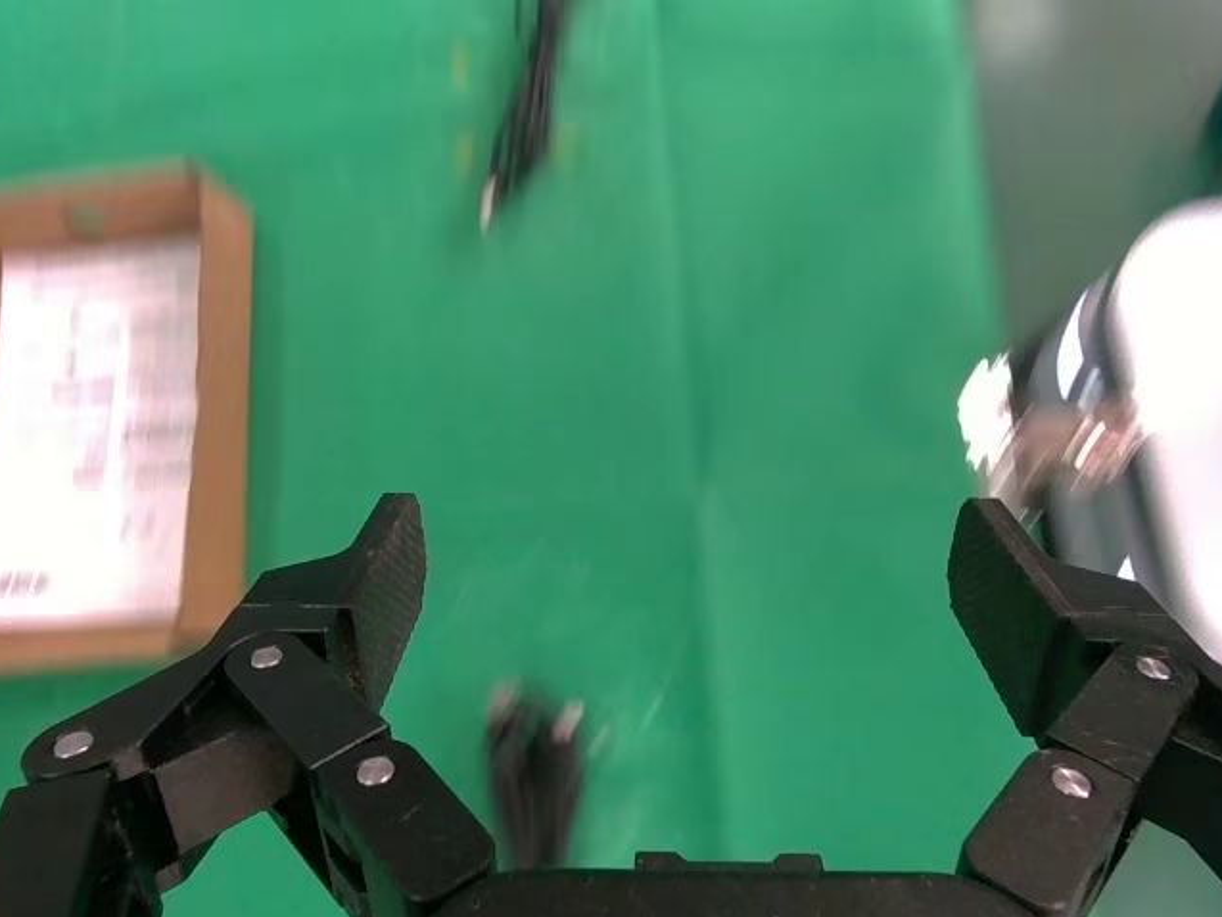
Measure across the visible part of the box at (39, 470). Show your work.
Physical span ≈ 24.3 cm
Edge pixels: (39, 183), (39, 668)
Span in pixels = 668 - 183 = 485 px
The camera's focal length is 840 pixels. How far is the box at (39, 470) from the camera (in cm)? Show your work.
Depth = focal length × physical span / span in pixels = 840 × 24.3 / 485 = 42.1 cm
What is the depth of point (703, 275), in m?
0.408
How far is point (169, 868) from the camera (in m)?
0.099
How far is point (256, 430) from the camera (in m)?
0.419
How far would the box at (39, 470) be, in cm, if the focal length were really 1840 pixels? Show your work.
Depth = focal length × physical span / span in pixels = 1840 × 24.3 / 485 = 92.2 cm
